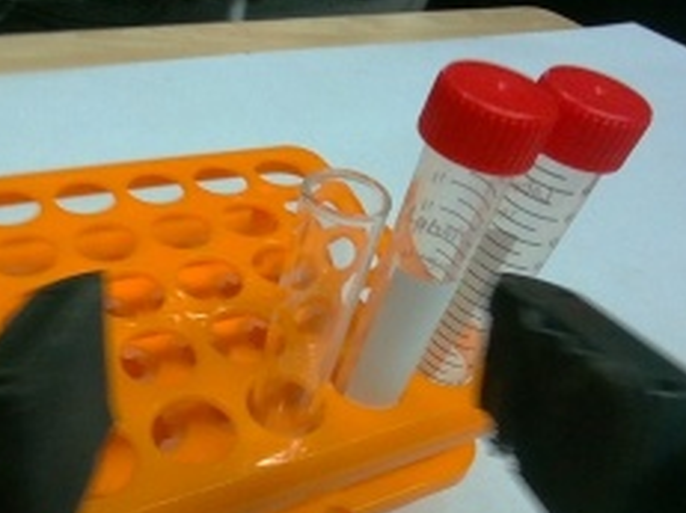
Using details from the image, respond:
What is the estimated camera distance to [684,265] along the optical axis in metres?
0.332

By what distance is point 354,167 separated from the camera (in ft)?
1.115

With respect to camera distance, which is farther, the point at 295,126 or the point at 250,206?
the point at 295,126

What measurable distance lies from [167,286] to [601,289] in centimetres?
20.5

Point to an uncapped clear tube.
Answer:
(322, 298)

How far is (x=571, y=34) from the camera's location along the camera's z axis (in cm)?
58.2

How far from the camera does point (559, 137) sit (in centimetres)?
12.4

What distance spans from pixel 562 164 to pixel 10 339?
0.100 m

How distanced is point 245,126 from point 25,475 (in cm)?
29.3

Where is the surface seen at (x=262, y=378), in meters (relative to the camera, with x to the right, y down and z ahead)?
(-0.018, 0.027, 0.139)

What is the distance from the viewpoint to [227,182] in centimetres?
23.5

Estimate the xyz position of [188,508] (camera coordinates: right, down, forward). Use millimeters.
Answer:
(-31, 51, 124)

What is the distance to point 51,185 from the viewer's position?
18.7 cm

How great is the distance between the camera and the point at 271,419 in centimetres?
13.9

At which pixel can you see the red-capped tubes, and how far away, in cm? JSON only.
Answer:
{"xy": [482, 120], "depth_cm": 10.9}

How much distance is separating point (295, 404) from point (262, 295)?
0.044m

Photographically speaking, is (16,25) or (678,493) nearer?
(678,493)

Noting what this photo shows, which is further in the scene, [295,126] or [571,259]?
[295,126]

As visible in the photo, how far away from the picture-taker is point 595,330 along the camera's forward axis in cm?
8.8
